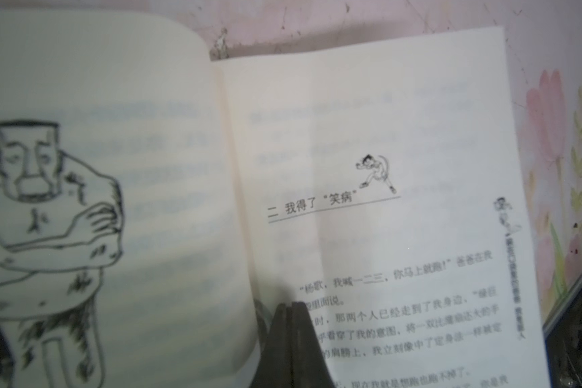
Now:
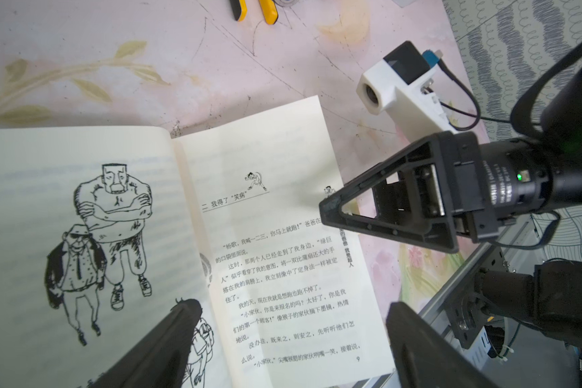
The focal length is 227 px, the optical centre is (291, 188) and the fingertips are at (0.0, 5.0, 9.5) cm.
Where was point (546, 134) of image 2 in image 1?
out of view
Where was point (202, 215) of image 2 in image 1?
[266, 227]
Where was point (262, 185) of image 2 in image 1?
[388, 183]
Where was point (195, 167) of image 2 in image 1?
[259, 129]
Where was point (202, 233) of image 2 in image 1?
[261, 262]
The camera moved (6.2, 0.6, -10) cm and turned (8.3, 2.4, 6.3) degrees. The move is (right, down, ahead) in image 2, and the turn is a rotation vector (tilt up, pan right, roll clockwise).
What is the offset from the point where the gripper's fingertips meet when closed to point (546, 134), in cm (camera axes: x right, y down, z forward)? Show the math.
Same point in image 1: out of view, so can't triangulate
Estimated depth ~ 15.7 cm
Right of the camera ~ 17.7 cm
Down from the camera ~ -3.5 cm
Offset = (right, down, depth) - fingertips = (17.7, -3.5, 15.7) - (0.0, 5.0, 9.5) = (17.7, -8.5, 6.2) cm
Between the fingers? no
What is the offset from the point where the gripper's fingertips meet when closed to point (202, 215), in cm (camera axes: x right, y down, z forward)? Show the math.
Same point in image 1: (266, 227)
Lens distortion: small
Corrected for the turn = (266, 227) rotated by (-8.3, -2.4, -6.3) degrees = (262, 265)
Parallax in x = 262 - 202 = 60 px
Pixels from centre = 262 - 291 = -29 px
Depth = (focal length * move right - pixels from centre * move ahead) / parallax = (227 * 6.2 - (-29) * (-10)) / 60 = (1407.4 - 290) / 60 = 1117.4 / 60 = 18.6 cm
Right of the camera ~ -7.4 cm
Down from the camera ~ 2.0 cm
Offset = (right, down, depth) - fingertips = (-7.4, 2.0, 18.6) - (0.0, 5.0, 9.5) = (-7.4, -3.0, 9.1) cm
Between the fingers? no
